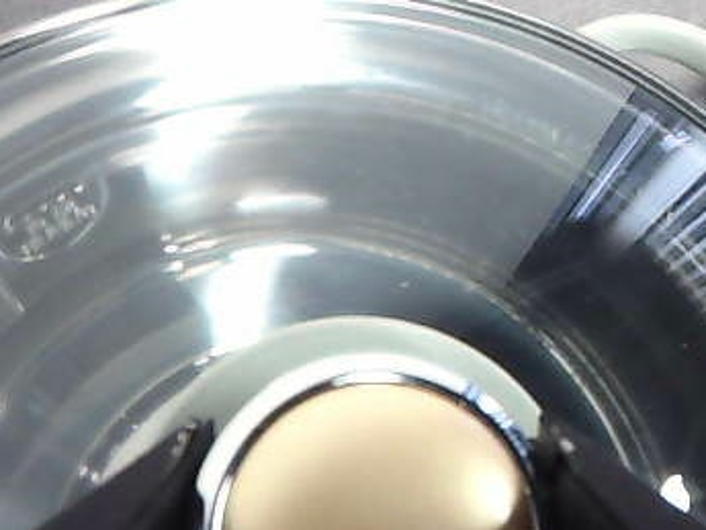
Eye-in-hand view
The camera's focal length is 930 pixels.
Which is nearer in depth, the spot at <78, 524> or the spot at <152, 217>?
The spot at <78, 524>, by the look of it.
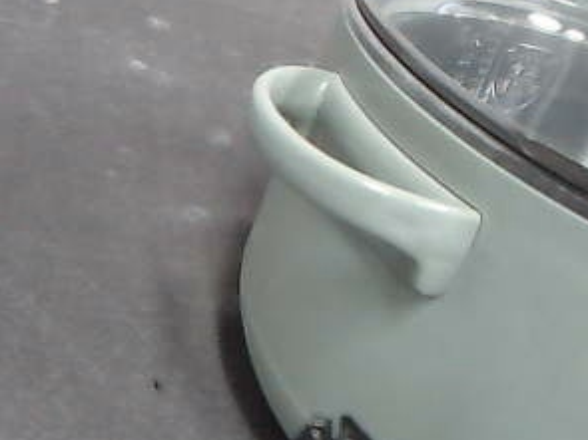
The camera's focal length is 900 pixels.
Which is nearer in depth, the spot at <433, 180> or the spot at <0, 170>?
The spot at <433, 180>, by the look of it.
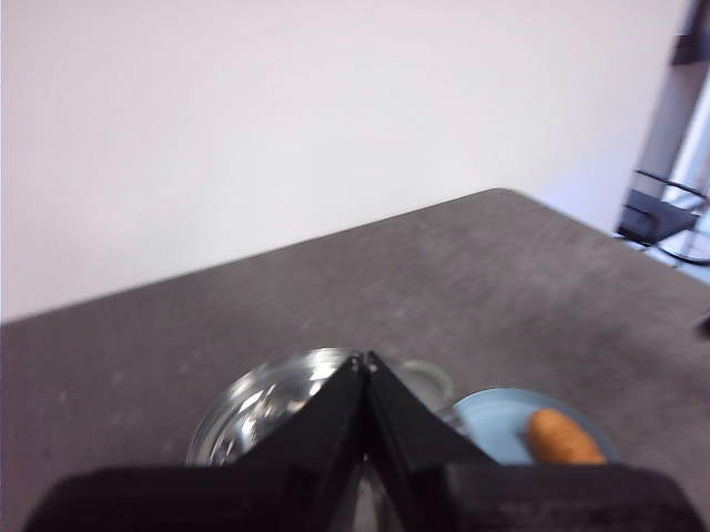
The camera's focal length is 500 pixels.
Which is nearer in depth, the spot at <414, 198> or the spot at <33, 29>?
The spot at <33, 29>, by the look of it.
